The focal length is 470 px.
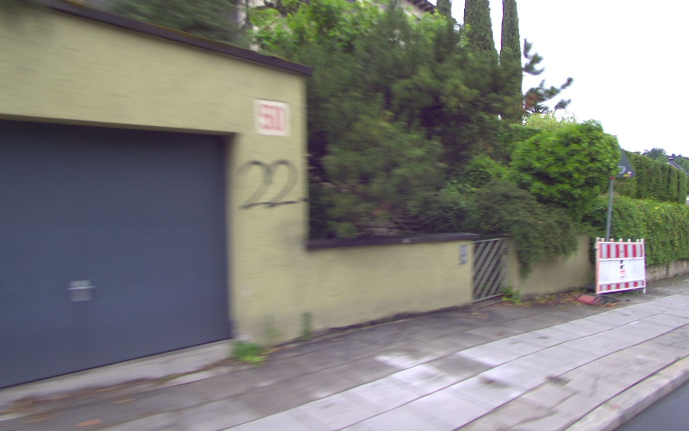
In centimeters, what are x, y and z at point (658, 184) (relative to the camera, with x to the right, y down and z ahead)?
(938, -90, 1361)

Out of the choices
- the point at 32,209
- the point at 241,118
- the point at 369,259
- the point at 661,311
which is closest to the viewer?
the point at 32,209

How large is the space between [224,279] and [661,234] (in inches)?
426

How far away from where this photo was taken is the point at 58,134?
13.3 ft

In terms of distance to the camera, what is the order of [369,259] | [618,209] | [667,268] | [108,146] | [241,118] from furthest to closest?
[667,268]
[618,209]
[369,259]
[241,118]
[108,146]

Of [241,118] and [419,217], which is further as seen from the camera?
[419,217]

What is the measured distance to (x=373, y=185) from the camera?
15.3 ft

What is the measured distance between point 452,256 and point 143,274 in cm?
418

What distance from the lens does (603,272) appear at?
8.25 metres

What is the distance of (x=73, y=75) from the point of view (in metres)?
3.85

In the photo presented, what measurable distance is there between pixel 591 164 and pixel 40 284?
309 inches

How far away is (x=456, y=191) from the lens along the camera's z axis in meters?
10.3

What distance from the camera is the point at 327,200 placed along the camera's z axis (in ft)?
17.6

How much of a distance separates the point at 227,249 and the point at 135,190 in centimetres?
107

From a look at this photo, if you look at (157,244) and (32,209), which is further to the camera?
(157,244)

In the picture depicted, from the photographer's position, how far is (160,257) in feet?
15.0

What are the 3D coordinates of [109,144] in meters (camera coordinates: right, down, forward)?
(-2.12, -0.61, 4.28)

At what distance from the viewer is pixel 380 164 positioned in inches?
191

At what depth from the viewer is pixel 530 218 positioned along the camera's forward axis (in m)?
7.49

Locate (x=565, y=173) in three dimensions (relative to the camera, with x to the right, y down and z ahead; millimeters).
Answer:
(3869, -693, 8026)

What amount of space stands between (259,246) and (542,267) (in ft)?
18.6

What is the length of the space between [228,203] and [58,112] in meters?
1.71

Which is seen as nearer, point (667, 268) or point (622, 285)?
point (622, 285)
